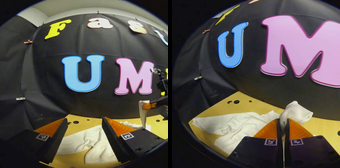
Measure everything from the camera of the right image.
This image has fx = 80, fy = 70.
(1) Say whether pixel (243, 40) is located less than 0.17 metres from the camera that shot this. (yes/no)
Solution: no
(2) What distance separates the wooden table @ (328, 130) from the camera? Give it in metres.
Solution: 0.195 metres, roughly.
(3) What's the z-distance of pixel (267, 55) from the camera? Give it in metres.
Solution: 0.278 metres, roughly.
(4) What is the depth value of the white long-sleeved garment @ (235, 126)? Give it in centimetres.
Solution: The white long-sleeved garment @ (235, 126) sits about 38.9 centimetres away.
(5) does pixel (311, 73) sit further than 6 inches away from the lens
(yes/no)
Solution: yes
